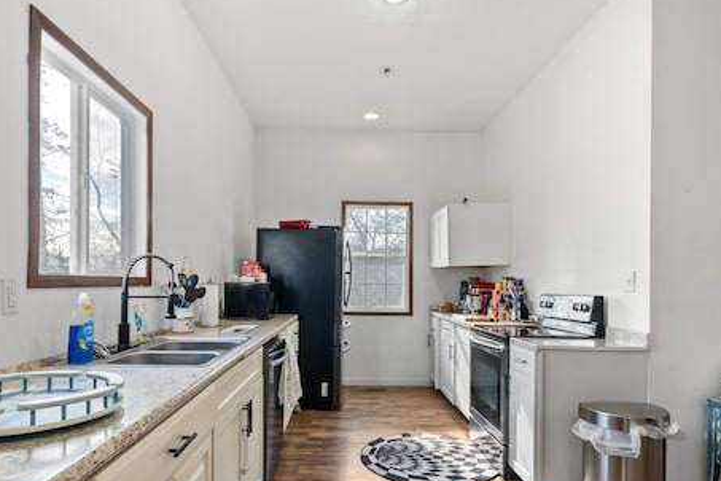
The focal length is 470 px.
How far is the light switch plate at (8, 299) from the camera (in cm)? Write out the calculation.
Opposite edges: (9, 278), (10, 315)
Real size: about 11.3 cm
Size in the image = sqrt((10 - 9)^2 + (315 - 278)^2) = 37 px
Distance from the camera = focal length * real size / size in the image = 470 * 11.3 / 37 = 143.5 cm
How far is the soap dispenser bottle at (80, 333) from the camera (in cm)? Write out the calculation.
Opposite edges: (80, 293), (80, 364)
Real size: about 25.1 cm
Size in the image = 364 - 293 = 71 px
Distance from the camera = focal length * real size / size in the image = 470 * 25.1 / 71 = 166.2 cm
